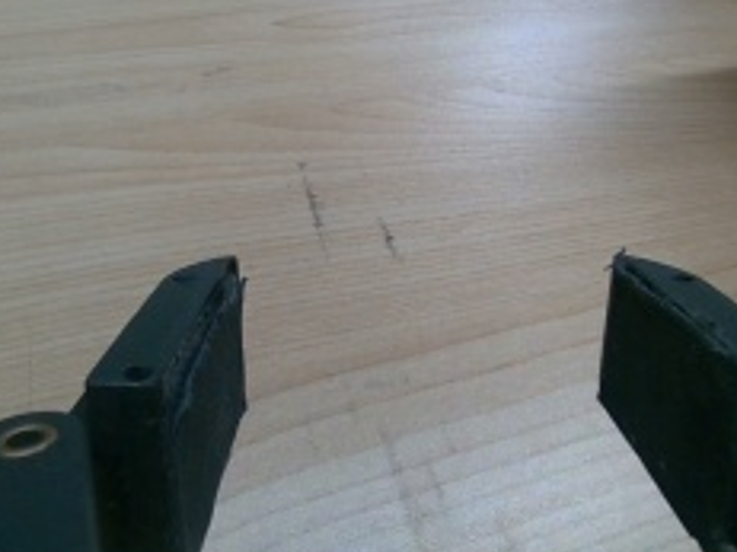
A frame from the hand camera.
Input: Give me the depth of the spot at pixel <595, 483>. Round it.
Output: Roughly 0.18 m.
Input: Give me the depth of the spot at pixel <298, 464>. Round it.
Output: Roughly 0.18 m.
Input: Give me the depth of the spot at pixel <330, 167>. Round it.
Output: Roughly 0.24 m.
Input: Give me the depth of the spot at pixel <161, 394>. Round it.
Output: Roughly 0.07 m.
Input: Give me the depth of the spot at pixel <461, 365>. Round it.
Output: Roughly 0.20 m.
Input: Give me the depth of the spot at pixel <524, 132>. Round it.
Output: Roughly 0.26 m.
